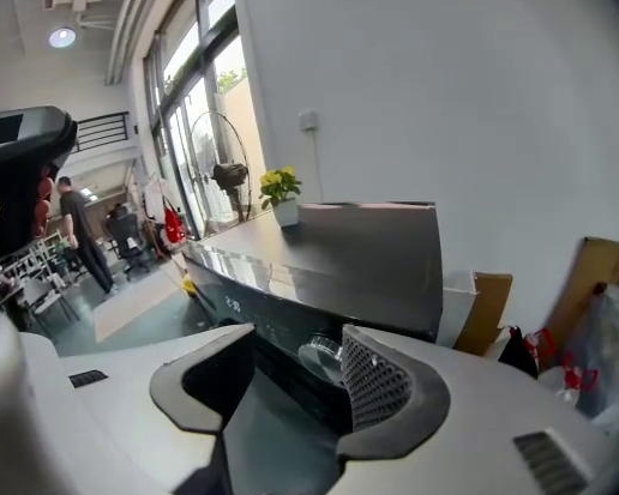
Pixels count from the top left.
what is distance of the surface at (323,296) to the camera
[millimeters]
205mm.

Estimate, in the real 3D scene, the distance from the surface at (432,236) to the surface at (323,296). [millimeters]
232mm.

The surface at (432,236) or the surface at (158,131), farther from camera?
The surface at (158,131).

Looking at this photo, is the surface at (212,306) or the surface at (418,158) farther from where the picture was taken?
The surface at (418,158).

How far is the surface at (190,249) from where the picture was taken? [millimeters]
452mm.

